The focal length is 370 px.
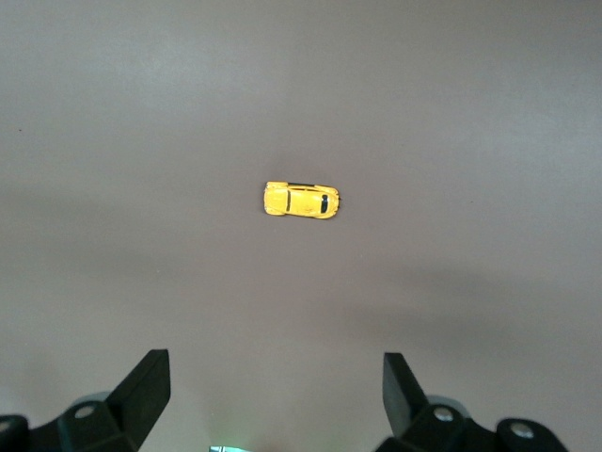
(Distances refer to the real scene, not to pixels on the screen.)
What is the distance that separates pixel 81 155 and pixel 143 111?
118 mm

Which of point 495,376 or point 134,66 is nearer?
point 134,66

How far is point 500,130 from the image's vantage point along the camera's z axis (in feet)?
1.63

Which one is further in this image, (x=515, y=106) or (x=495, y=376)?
(x=495, y=376)

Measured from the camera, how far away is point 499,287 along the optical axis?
0.54 meters

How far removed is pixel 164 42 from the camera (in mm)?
499

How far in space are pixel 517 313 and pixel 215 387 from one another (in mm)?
492

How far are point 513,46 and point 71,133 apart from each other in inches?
24.77

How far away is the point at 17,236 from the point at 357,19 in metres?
0.60

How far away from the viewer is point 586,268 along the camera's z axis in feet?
1.73

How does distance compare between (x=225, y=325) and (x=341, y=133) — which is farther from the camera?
(x=225, y=325)

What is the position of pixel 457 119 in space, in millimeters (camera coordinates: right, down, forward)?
(212, -149, 498)

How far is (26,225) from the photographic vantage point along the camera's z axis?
0.56 meters

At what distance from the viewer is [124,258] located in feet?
1.85

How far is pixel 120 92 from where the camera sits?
51.6 centimetres

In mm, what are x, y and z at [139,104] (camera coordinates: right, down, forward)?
(-234, -175, 518)

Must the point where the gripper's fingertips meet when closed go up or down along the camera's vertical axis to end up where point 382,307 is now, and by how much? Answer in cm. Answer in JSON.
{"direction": "down", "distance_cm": 6.3}

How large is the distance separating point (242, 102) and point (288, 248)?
22.0 cm

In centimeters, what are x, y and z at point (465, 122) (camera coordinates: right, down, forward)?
(22.3, -14.4, 49.9)

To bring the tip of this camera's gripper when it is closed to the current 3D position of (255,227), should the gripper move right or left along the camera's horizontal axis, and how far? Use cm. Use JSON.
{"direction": "left", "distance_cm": 6.1}

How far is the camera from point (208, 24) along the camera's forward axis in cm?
49.1

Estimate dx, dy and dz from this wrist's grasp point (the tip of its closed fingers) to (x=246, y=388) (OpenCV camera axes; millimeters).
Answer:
(-82, 205, 434)

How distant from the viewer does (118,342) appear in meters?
0.59

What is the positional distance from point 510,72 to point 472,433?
0.52 m

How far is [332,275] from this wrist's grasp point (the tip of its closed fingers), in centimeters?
39.2
